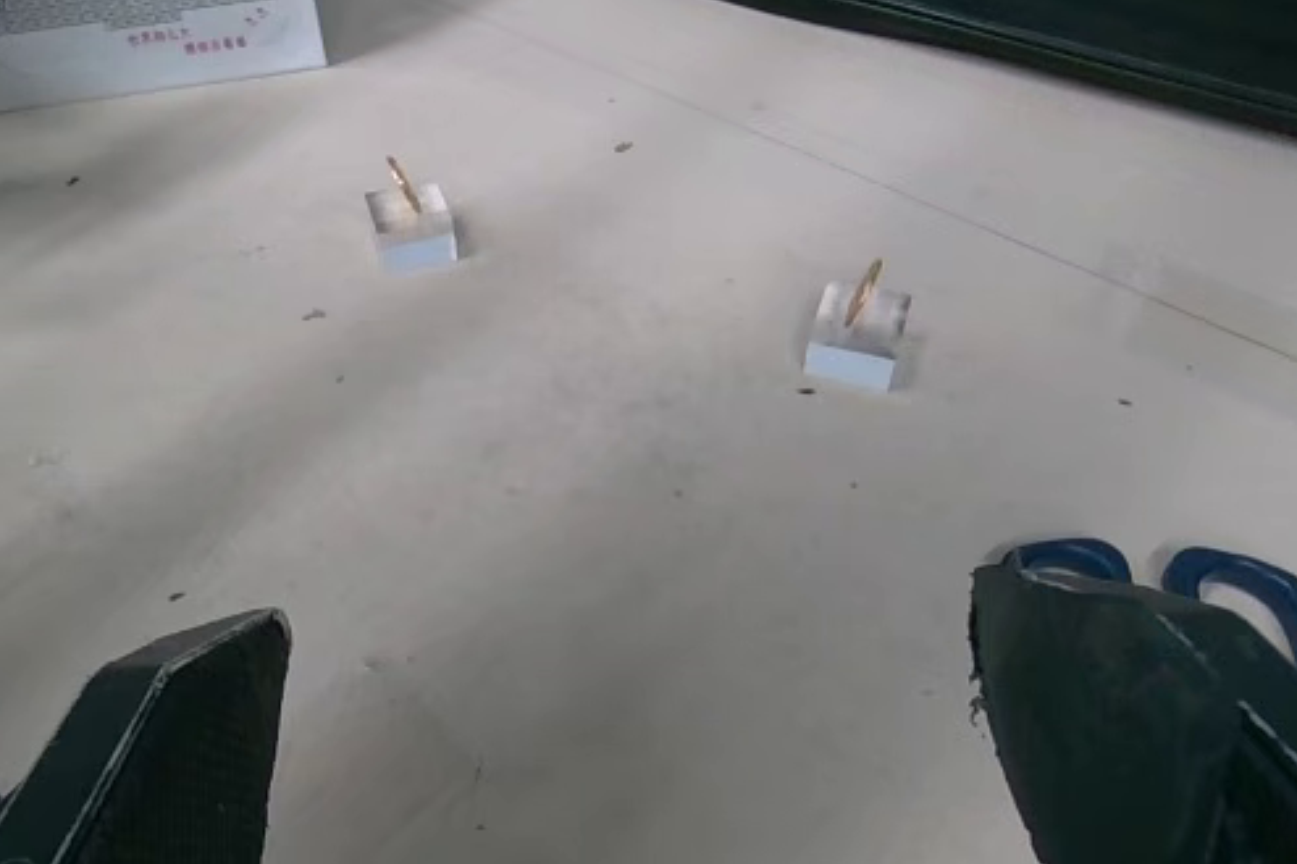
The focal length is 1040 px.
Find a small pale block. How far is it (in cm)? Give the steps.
Location: (413, 242)
Edge pixels: (376, 235), (453, 220)
Size in pixels = √((453 − 376)² + (235 − 220)²) = 78 px
Physical size ≈ 3.0 cm
Depth = focal length × physical size / size in pixels = 1040 × 3.0 / 78 = 40.0 cm
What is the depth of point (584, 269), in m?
0.387
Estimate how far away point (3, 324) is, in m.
0.380
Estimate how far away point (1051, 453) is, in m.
0.325
